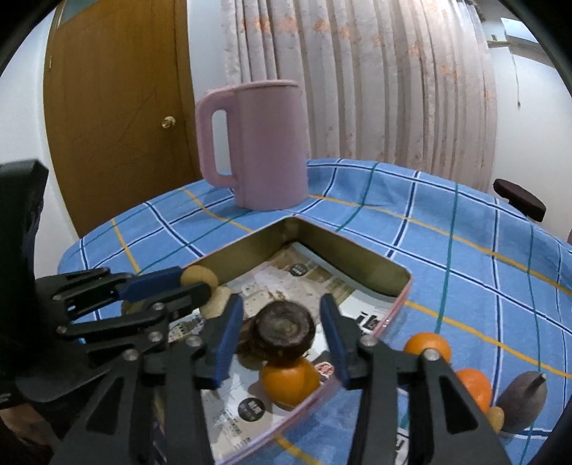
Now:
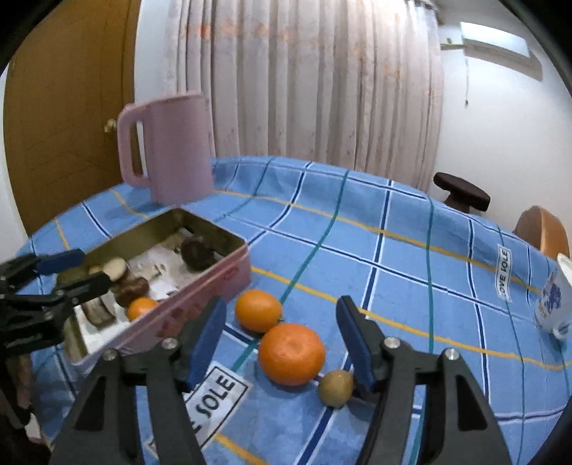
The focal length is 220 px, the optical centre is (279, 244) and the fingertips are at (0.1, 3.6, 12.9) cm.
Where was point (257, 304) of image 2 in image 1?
[435, 346]
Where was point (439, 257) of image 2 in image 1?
[540, 283]
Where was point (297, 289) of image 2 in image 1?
[444, 323]
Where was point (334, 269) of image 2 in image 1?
[468, 298]
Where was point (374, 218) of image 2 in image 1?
[485, 239]
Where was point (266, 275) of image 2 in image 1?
[412, 307]
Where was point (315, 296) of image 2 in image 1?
[460, 329]
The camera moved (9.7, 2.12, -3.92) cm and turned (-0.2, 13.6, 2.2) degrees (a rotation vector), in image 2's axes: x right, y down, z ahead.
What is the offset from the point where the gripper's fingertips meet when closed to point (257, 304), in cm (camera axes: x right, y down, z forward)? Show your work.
Same point in image 1: (435, 346)
Lens distortion: too large to triangulate
Depth ≈ 16.7 cm
Right of the camera = (x - centre x) × depth / focal length = (257 - 279) × 16.7 / 220 = -1.7 cm
Down from the camera = (y - centre y) × depth / focal length = (304 - 244) × 16.7 / 220 = 4.6 cm
Offset = (right, down, depth) - fingertips = (-1.7, 4.6, 16.7) - (0.1, 3.6, 12.9) = (-1.8, 1.0, 3.8) cm
Between the fingers? no
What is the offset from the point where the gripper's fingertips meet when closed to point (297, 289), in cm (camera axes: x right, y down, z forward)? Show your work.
Same point in image 1: (444, 323)
Lens distortion: too large to triangulate
Depth ≈ 21.8 cm
Right of the camera = (x - centre x) × depth / focal length = (297 - 279) × 21.8 / 220 = 1.8 cm
Down from the camera = (y - centre y) × depth / focal length = (289 - 244) × 21.8 / 220 = 4.5 cm
Offset = (right, down, depth) - fingertips = (1.8, 4.5, 21.8) - (0.1, 3.6, 12.9) = (1.7, 0.9, 8.9) cm
Between the fingers? no
